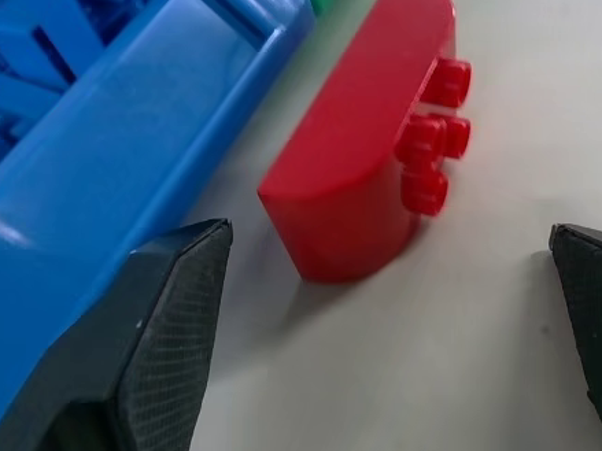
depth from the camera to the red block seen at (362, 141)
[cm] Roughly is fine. I'd say 9 cm.
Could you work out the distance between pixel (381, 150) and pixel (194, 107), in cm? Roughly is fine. Straight line: 4 cm.
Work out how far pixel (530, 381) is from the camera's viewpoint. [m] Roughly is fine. Its depth is about 0.09 m.
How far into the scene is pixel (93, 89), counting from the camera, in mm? That's 98 mm.
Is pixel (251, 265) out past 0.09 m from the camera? Yes
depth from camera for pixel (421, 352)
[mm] That's 99 mm.
